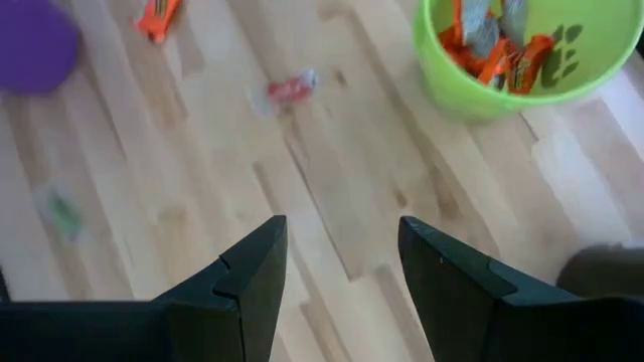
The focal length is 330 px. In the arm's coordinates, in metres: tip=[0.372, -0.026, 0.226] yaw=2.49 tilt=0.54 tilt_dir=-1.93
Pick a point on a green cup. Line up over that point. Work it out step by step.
Green cup: at (594, 26)
Spot straight below the gripper: (370, 233)
Offset right in the picture ≈ 0.179 m
Offset up in the picture ≈ 0.162 m
Picture right, in the arm's axes = (cos(yaw), sin(yaw)) = (cos(2.49), sin(2.49)) = (-0.795, 0.606)
Picture up, in the arm's axes = (-sin(yaw), cos(yaw)) = (-0.606, -0.795)
Move = offset right × picture right + offset up × picture up = 0.179 × (-0.795, 0.606) + 0.162 × (-0.606, -0.795) = (-0.240, -0.020) m
Goal = tip + move = (0.372, -0.026) + (-0.240, -0.020) = (0.132, -0.046) m
Length of the move = √((-0.240)² + (-0.020)²) = 0.241 m
Lined up before moving (within 0.02 m)? 0.241 ≥ 0.02, so no
